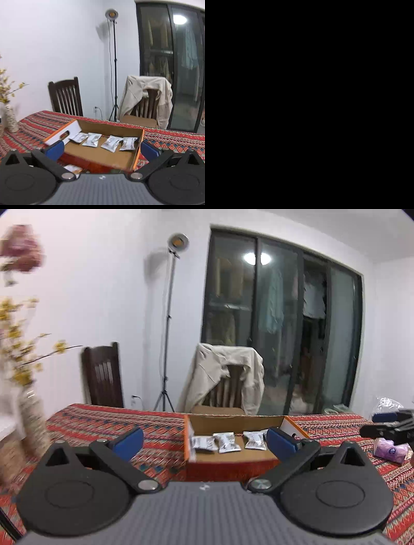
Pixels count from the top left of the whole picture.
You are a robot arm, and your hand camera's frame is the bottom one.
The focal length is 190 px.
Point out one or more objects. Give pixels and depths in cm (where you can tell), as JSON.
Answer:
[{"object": "open cardboard box", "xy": [227, 470], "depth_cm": 36.1}, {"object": "plastic bag", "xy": [388, 403]}, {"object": "red patterned tablecloth", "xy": [109, 429], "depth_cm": 54.6}, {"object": "purple pack", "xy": [391, 451]}]

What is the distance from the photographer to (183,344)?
6.353 feet

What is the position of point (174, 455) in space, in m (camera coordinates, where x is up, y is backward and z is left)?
(-0.192, -0.466, 0.081)

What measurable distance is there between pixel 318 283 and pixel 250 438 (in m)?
3.030

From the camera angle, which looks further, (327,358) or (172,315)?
(327,358)

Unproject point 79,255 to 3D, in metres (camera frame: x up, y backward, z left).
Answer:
(0.528, -0.551, 0.531)

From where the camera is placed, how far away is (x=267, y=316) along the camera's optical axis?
2.178m

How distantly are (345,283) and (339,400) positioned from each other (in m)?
1.741

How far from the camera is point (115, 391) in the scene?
111.8 centimetres

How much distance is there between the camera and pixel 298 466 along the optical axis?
0.068 m

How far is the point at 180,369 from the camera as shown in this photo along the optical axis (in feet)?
6.526

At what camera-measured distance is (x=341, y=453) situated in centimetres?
6.8

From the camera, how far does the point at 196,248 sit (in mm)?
1711

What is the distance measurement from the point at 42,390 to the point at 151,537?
2.300 ft

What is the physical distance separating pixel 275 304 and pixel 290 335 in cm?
45.0

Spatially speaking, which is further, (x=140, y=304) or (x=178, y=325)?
(x=178, y=325)

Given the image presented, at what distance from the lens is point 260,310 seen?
214.5cm

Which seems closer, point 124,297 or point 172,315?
point 124,297
